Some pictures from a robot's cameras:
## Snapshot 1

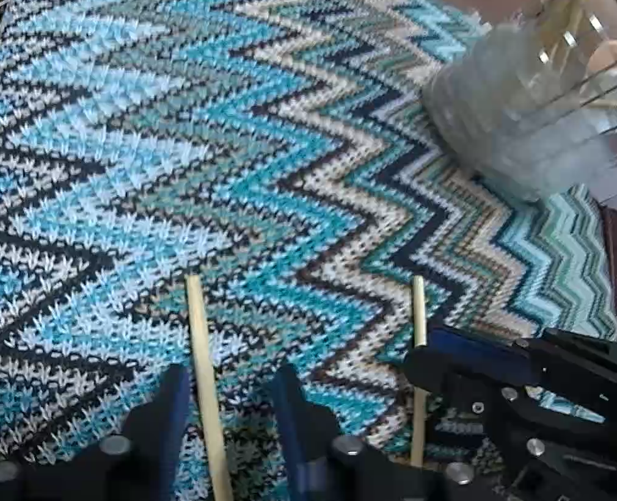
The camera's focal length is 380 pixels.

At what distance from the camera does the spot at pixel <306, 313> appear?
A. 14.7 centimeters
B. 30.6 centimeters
A. 14.7 centimeters
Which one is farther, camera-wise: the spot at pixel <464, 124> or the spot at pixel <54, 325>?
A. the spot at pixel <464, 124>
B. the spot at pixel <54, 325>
A. the spot at pixel <464, 124>
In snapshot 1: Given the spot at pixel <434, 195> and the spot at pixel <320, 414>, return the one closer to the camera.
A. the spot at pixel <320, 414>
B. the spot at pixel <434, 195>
A. the spot at pixel <320, 414>
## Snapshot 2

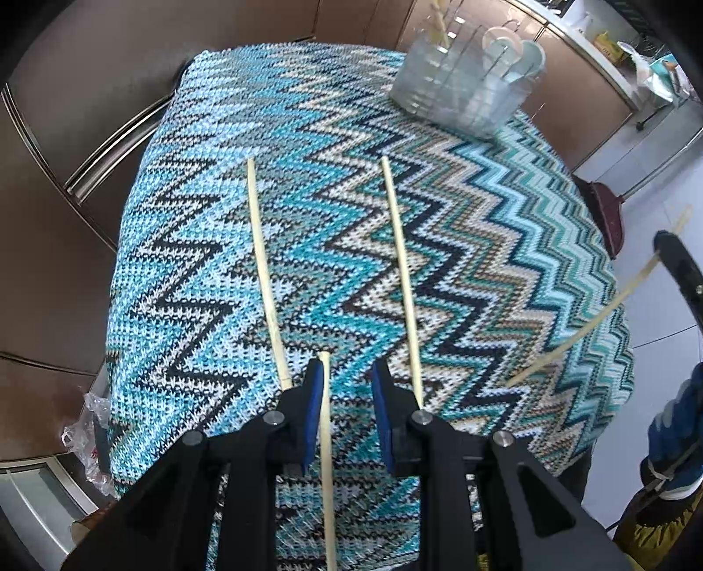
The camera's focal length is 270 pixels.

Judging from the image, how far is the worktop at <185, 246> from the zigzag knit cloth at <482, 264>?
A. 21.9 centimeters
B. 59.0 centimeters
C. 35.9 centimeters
A. 21.9 centimeters
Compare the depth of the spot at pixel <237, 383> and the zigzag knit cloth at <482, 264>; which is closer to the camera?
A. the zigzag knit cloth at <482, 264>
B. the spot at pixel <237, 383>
B. the spot at pixel <237, 383>
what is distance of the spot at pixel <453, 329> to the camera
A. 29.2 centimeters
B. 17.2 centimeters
B. 17.2 centimeters
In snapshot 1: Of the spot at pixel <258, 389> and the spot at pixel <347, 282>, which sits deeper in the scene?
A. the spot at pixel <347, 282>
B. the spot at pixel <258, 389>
A. the spot at pixel <347, 282>
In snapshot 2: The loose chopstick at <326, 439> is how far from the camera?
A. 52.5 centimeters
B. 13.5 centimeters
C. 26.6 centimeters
B. 13.5 centimeters
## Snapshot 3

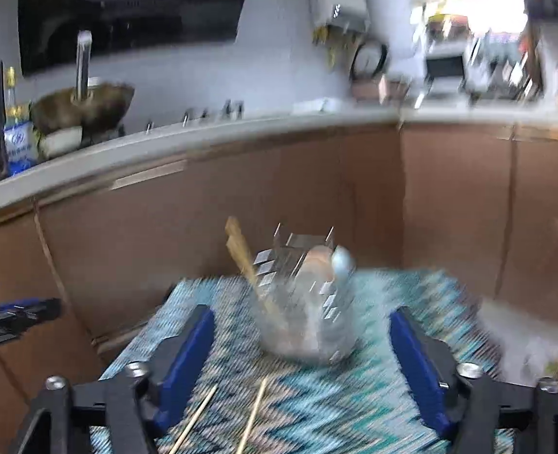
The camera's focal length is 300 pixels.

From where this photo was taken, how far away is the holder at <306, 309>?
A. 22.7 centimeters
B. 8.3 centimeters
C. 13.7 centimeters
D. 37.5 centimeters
D. 37.5 centimeters
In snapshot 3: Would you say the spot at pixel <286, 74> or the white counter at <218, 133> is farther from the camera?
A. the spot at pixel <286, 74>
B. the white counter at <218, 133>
A. the spot at pixel <286, 74>
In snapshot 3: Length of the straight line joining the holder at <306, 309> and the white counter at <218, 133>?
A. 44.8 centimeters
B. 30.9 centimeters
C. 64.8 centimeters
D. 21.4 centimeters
A. 44.8 centimeters
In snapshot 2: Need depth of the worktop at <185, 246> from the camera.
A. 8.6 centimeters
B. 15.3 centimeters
B. 15.3 centimeters
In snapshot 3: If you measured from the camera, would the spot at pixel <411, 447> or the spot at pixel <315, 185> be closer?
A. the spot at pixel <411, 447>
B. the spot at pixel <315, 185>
A. the spot at pixel <411, 447>
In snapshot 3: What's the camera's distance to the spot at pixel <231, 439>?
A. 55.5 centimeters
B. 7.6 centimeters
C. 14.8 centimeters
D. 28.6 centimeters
D. 28.6 centimeters
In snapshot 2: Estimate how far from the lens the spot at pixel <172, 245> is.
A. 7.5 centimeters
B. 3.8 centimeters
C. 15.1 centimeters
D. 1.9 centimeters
C. 15.1 centimeters
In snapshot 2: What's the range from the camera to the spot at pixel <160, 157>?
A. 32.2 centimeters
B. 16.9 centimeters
B. 16.9 centimeters
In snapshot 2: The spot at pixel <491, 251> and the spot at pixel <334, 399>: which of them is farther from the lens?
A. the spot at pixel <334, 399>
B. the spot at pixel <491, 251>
B. the spot at pixel <491, 251>
